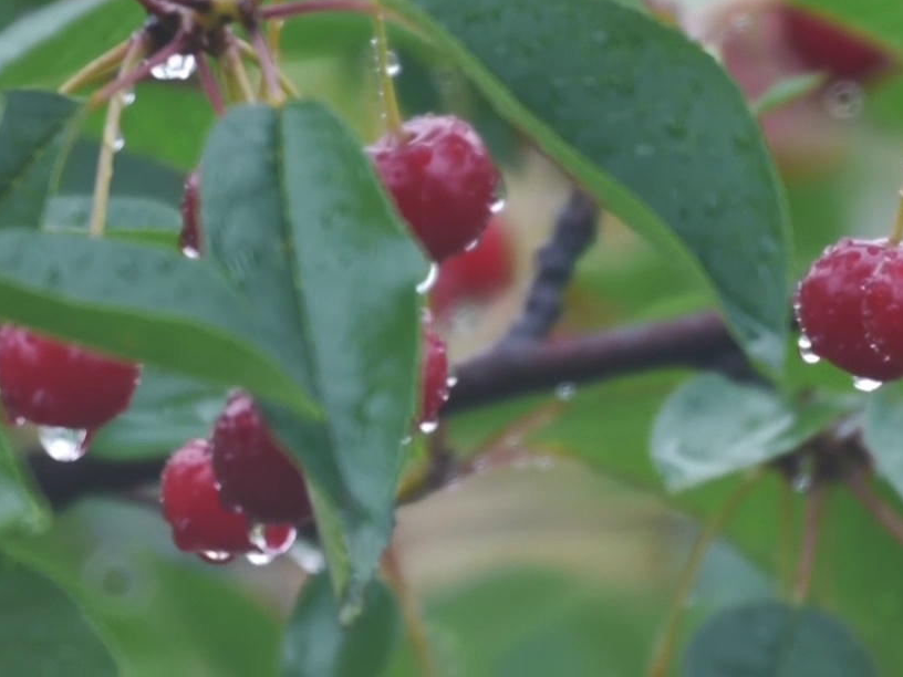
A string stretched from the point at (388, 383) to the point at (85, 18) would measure 12.6 centimeters.
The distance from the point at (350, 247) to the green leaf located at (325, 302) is 0.7 centimeters.
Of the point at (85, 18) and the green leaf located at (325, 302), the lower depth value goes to the green leaf located at (325, 302).
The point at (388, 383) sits 26.8 centimeters from the camera.
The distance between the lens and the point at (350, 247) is 27.6 centimeters.
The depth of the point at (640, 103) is 30.3 centimeters.
